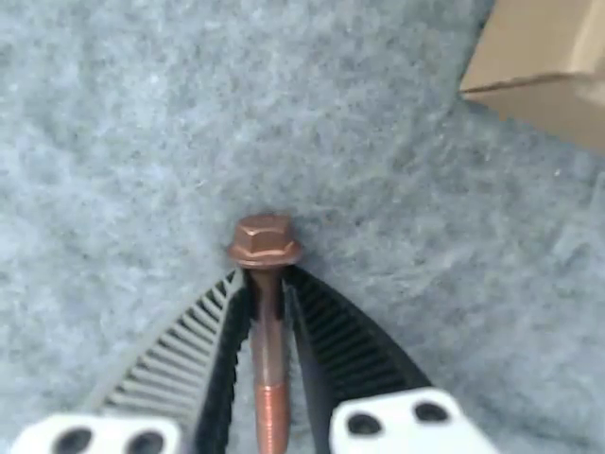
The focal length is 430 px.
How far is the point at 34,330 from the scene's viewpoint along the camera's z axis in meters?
0.122

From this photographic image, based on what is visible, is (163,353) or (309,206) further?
(309,206)

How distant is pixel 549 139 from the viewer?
0.390ft

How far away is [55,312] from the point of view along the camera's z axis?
0.121 metres

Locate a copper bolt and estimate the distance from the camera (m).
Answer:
[266, 285], 0.112 m

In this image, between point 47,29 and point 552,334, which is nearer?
point 47,29

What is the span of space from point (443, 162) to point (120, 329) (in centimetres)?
10.3

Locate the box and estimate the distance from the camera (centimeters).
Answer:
[544,66], 8.0 centimeters

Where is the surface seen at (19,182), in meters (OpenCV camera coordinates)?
(-0.075, -0.013, 0.113)

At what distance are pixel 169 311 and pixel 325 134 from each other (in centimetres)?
6.6

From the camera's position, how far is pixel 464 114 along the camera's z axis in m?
0.116

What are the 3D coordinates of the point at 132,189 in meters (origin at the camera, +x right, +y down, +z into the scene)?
(-0.046, -0.011, 0.115)

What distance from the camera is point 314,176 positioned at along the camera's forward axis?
117mm

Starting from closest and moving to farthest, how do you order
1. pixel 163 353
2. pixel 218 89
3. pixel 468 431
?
pixel 468 431
pixel 163 353
pixel 218 89

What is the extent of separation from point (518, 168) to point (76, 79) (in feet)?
0.396

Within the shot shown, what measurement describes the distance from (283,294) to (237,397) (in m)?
0.038

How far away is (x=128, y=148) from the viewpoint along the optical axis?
113 mm

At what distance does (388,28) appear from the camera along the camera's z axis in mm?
111

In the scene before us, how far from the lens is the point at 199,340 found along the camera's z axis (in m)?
0.094
